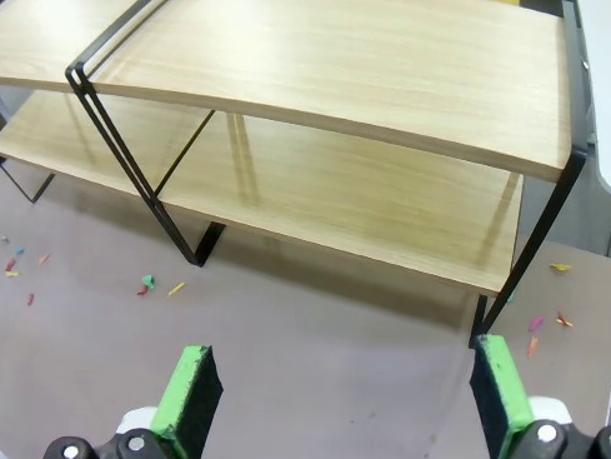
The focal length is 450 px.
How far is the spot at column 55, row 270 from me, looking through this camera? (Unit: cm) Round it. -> about 68 centimetres
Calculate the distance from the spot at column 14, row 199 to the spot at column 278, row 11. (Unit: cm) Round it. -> about 71 centimetres
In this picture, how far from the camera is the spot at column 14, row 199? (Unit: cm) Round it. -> about 79 centimetres
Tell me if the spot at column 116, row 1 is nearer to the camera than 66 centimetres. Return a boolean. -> true
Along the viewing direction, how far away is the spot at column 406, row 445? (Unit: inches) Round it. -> about 19 inches
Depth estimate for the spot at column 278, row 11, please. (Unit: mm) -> about 387 millimetres
